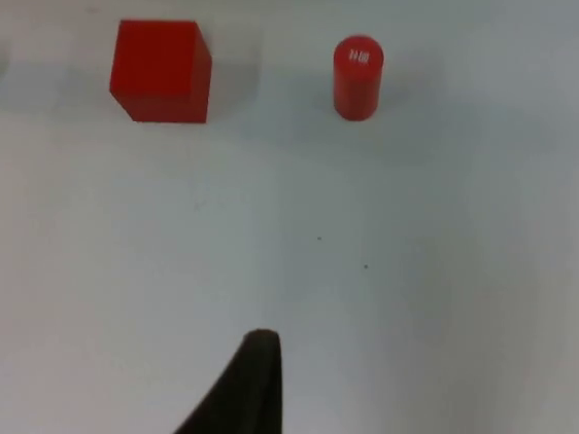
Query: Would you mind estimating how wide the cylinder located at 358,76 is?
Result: 2.7 centimeters, roughly.
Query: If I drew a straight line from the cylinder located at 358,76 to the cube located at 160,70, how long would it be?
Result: Roughly 11.9 centimeters in a straight line.
